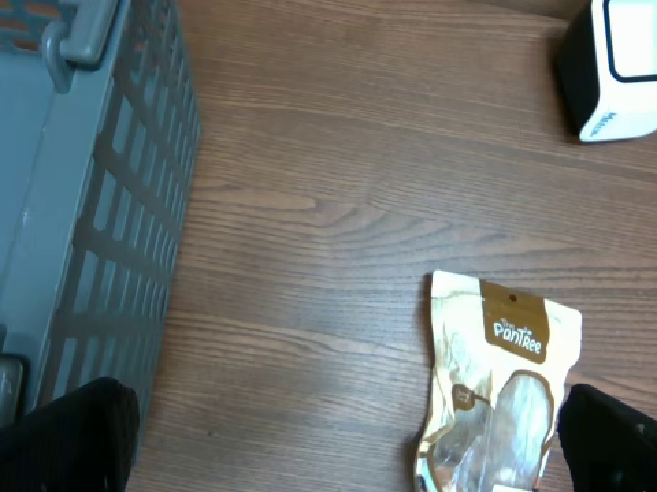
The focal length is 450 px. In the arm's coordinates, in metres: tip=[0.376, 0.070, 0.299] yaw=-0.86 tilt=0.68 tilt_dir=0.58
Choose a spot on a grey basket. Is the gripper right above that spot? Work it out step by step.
Grey basket: pixel (70, 151)
Going straight down, the gripper lands at: (307, 359)
Error right in the image: about -0.091 m
Error up in the image: about 0.078 m
Image right, in the arm's axes = (cos(yaw), sin(yaw)) = (cos(-0.86), sin(-0.86)) = (0.652, -0.758)
Image up, in the arm's axes = (-sin(yaw), cos(yaw)) = (0.758, 0.652)
Move = error right * image right + error up * image up = -0.091 * (0.652, -0.758) + 0.078 * (0.758, 0.652) = (0.000, 0.120) m
Target = tip + move = (0.376, 0.070) + (0.000, 0.120) = (0.376, 0.190) m
Distance to move = sqrt(0.000^2 + 0.120^2) = 0.120 m
Lined up (within 0.02 m)? 0.120 >= 0.02, so no
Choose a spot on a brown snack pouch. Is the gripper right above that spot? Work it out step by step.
Brown snack pouch: pixel (508, 334)
Going straight down, the gripper lands at: (307, 359)
Error right in the image: about 0.166 m
Error up in the image: about 0.022 m
Image right, in the arm's axes = (cos(yaw), sin(yaw)) = (cos(-0.86), sin(-0.86)) = (0.652, -0.758)
Image up, in the arm's axes = (-sin(yaw), cos(yaw)) = (0.758, 0.652)
Move = error right * image right + error up * image up = 0.166 * (0.652, -0.758) + 0.022 * (0.758, 0.652) = (0.125, -0.111) m
Target = tip + move = (0.376, 0.070) + (0.125, -0.111) = (0.501, -0.041) m
Distance to move = sqrt(0.125^2 + (-0.111)^2) = 0.167 m
Lined up (within 0.02 m)? 0.167 >= 0.02, so no
